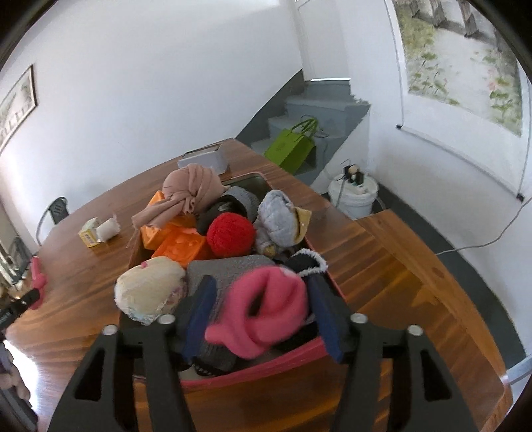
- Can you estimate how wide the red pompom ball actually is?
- 4.1 centimetres
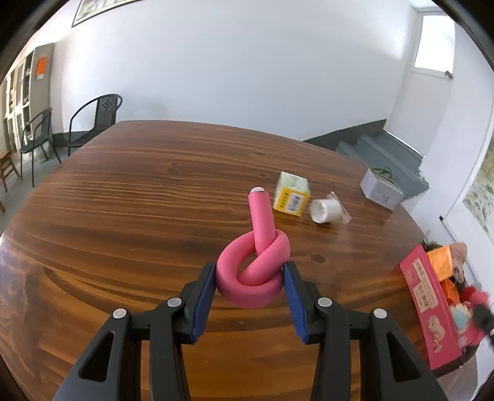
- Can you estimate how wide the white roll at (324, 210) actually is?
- 3.5 centimetres
